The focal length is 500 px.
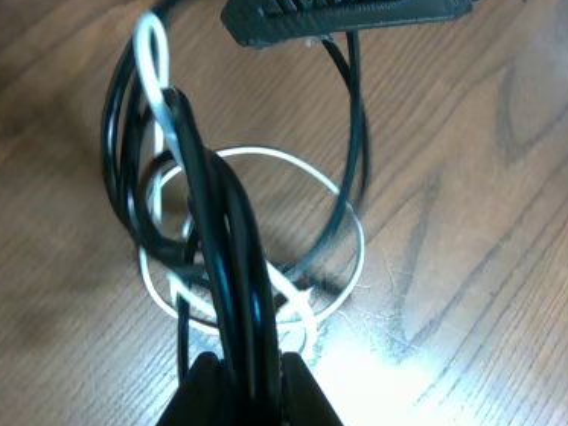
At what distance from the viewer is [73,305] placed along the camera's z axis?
23.3cm

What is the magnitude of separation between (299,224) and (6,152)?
15.1cm

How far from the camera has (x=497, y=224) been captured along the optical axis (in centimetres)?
31.4

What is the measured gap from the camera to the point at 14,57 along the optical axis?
0.226 metres

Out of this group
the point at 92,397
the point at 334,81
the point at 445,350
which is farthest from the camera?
the point at 445,350

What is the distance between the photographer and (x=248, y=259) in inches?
3.44

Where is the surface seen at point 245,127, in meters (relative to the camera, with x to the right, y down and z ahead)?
(-0.021, -0.046, 0.263)

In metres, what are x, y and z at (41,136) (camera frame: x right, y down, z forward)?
(-0.116, -0.037, 0.229)

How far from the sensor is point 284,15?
0.175 metres

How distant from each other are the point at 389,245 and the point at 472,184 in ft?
0.224

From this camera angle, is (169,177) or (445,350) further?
(445,350)

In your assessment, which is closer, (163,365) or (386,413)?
(163,365)

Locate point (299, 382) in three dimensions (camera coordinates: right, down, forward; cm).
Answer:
(0.2, 2.7, 7.8)

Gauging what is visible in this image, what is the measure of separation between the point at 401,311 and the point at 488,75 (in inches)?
6.15

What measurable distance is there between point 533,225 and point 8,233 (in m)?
0.304

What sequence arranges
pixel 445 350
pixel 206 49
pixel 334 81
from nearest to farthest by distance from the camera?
pixel 206 49, pixel 334 81, pixel 445 350

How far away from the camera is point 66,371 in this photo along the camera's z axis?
231 mm

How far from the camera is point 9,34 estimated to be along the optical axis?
22.5cm

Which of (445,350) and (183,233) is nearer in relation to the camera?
(183,233)

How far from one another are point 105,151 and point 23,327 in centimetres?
9.2

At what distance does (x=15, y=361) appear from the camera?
0.223m

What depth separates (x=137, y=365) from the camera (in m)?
0.242

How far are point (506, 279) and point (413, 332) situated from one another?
0.237 feet
